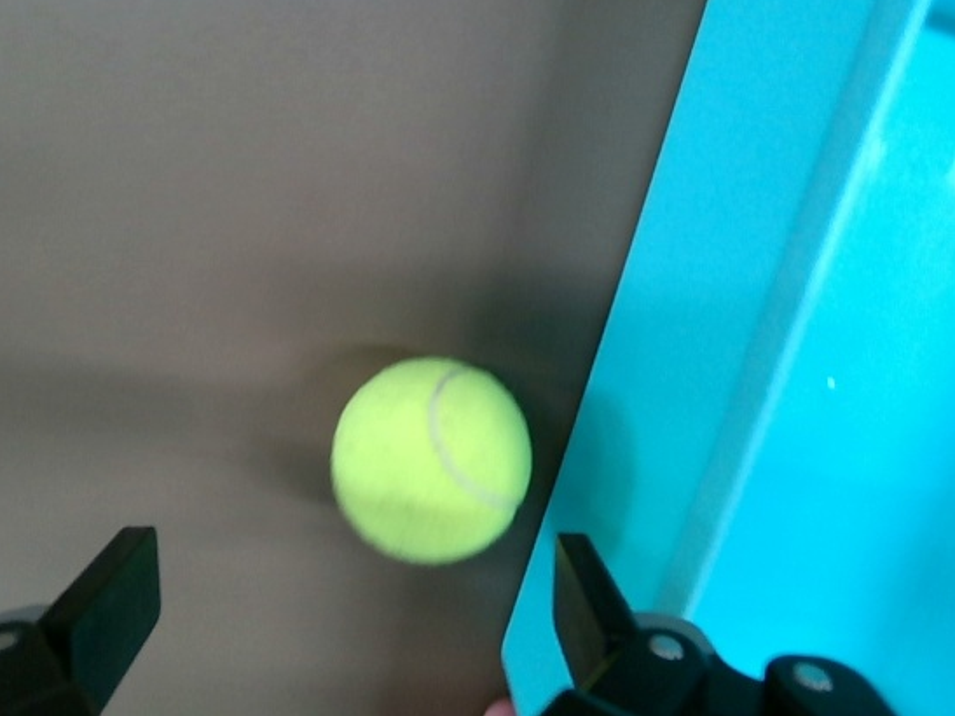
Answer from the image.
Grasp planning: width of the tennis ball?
6.9 centimetres

